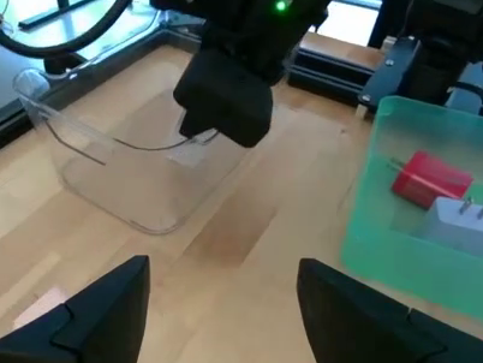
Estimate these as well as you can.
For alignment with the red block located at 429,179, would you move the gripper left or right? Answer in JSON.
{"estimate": "right"}
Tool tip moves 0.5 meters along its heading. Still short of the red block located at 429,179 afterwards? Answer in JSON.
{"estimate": false}
